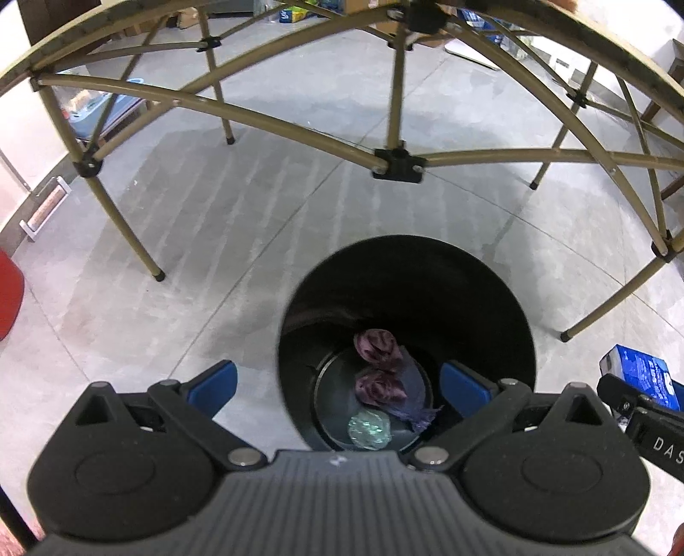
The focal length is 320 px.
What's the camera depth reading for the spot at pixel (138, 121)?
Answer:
around 260 millimeters
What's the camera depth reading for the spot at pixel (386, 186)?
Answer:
around 701 millimeters
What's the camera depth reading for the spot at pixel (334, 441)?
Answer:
around 448 millimeters
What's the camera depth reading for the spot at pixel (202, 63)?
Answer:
around 1100 millimeters
